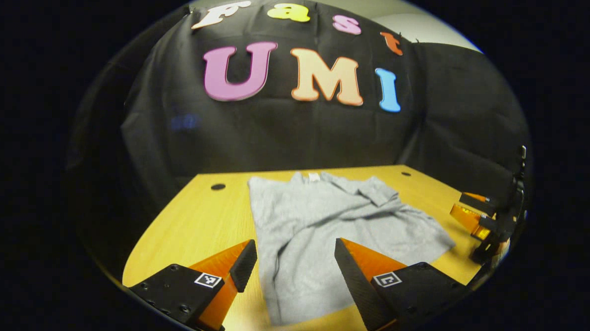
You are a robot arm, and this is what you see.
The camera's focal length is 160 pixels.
From the lens, the grey garment near 327,228 is about 29 centimetres away.
Between the table near 199,213 and the small white tag near 313,177, the greater distance from the camera belongs to the small white tag.
Straight-line distance, the small square black-and-white marker near 207,279 to the grey garment near 327,228: 27 centimetres.
The distance between the camera and the small square black-and-white marker near 207,279 comes out to 5 centimetres.
Looking at pixel 242,174 and pixel 202,207, what sits nearer the lens is pixel 202,207.
